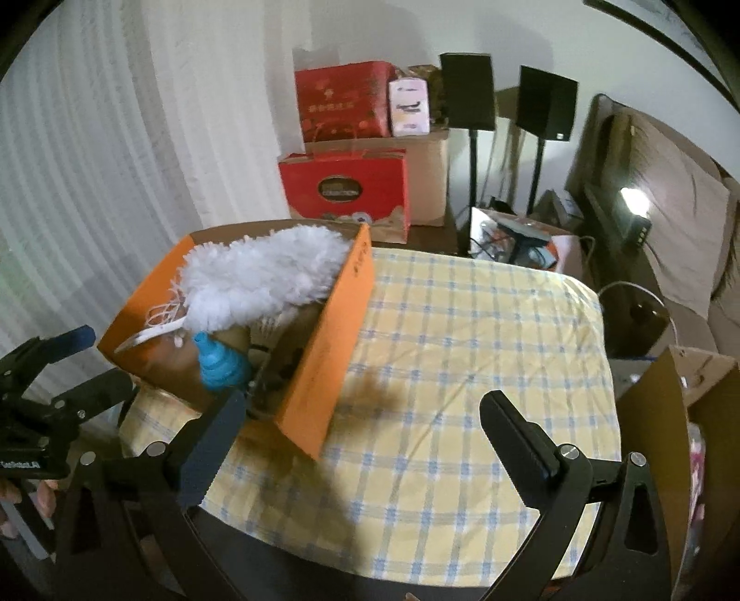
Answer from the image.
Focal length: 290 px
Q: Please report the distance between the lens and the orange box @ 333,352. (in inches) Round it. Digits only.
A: 9
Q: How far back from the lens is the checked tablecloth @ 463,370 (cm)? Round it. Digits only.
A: 28
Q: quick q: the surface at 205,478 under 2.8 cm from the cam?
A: No.
